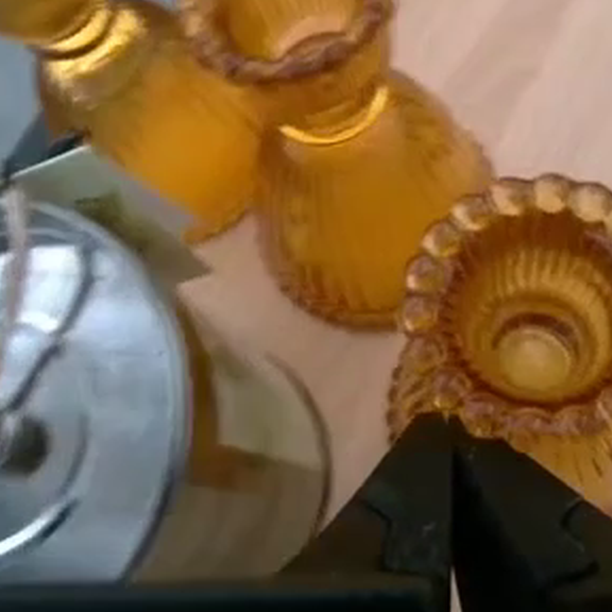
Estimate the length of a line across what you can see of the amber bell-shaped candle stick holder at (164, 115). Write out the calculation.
Physical span ≈ 3.8 cm
Opposite edges: (40, 106), (149, 2)
Span in pixels = sqrt((149 - 40)^2 + (106 - 2)^2) = 151 px
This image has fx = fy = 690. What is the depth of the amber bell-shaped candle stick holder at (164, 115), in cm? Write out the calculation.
Depth = focal length * physical span / span in pixels = 690 * 3.8 / 151 = 17.4 cm
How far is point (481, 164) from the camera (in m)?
0.18
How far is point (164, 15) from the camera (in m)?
0.18
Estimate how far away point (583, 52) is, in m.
0.20
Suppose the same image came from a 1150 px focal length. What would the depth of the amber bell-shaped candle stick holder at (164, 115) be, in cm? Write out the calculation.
Depth = focal length * physical span / span in pixels = 1150 * 3.8 / 151 = 28.9 cm
